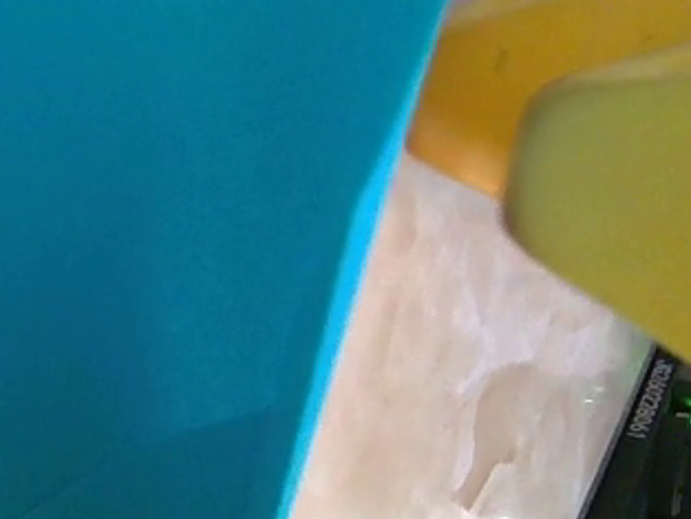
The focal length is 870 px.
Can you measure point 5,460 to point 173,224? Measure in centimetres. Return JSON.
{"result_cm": 2.9}

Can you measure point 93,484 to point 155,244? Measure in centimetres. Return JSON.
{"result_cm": 2.5}

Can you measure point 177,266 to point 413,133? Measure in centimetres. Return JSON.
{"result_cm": 4.3}

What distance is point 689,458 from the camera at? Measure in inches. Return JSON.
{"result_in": 12.2}

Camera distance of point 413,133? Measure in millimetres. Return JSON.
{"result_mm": 117}

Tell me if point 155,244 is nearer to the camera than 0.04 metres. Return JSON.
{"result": false}

